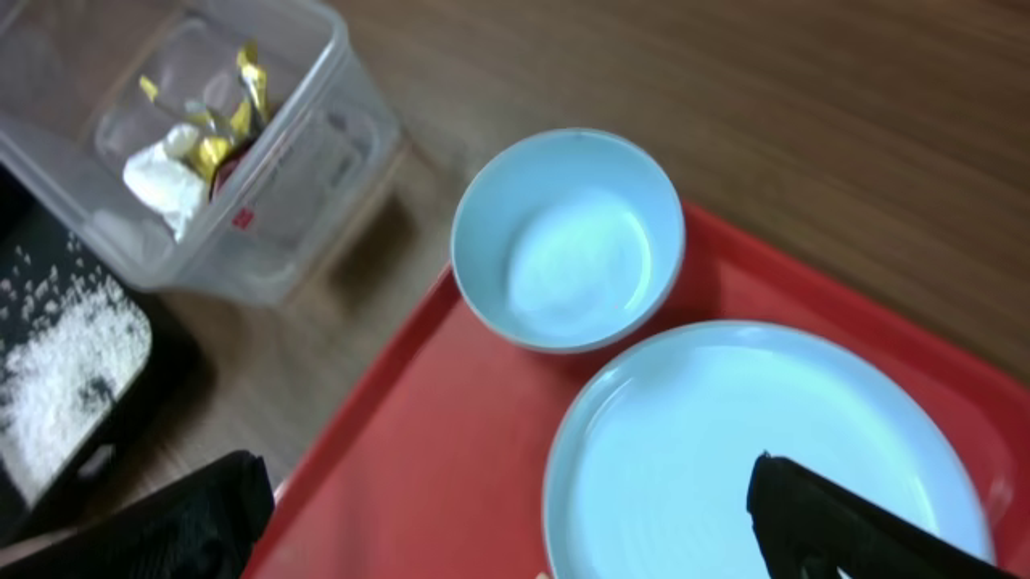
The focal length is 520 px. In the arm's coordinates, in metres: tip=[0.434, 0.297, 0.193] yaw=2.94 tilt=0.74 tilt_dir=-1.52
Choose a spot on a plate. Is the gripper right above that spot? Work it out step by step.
Plate: pixel (728, 391)
Spot straight below the gripper: (592, 455)
Offset right in the picture: about 0.070 m
Offset up in the picture: about 0.032 m
Picture right, in the arm's axes = (cos(yaw), sin(yaw)) = (cos(2.94), sin(2.94)) = (-0.980, 0.200)
Picture up, in the arm's axes = (-sin(yaw), cos(yaw)) = (-0.200, -0.980)
Move = offset right * picture right + offset up * picture up = 0.070 * (-0.980, 0.200) + 0.032 * (-0.200, -0.980) = (-0.075, -0.017) m
New position = tip + move = (0.434, 0.297) + (-0.075, -0.017) = (0.359, 0.280) m
Length of the move = sqrt((-0.075)^2 + (-0.017)^2) = 0.077 m
Lined up (within 0.02 m)? 0.077 >= 0.02, so no
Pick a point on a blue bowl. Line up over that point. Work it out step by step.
Blue bowl: pixel (570, 230)
Spot straight below the gripper: (592, 455)
Offset right in the picture: about -0.009 m
Offset up in the picture: about 0.128 m
Picture right, in the arm's axes = (cos(yaw), sin(yaw)) = (cos(2.94), sin(2.94)) = (-0.980, 0.200)
Picture up, in the arm's axes = (-sin(yaw), cos(yaw)) = (-0.200, -0.980)
Move = offset right * picture right + offset up * picture up = -0.009 * (-0.980, 0.200) + 0.128 * (-0.200, -0.980) = (-0.017, -0.127) m
New position = tip + move = (0.434, 0.297) + (-0.017, -0.127) = (0.417, 0.170) m
Length of the move = sqrt((-0.017)^2 + (-0.127)^2) = 0.128 m
Lined up to begin with (within 0.02 m)? 0.128 >= 0.02, so no
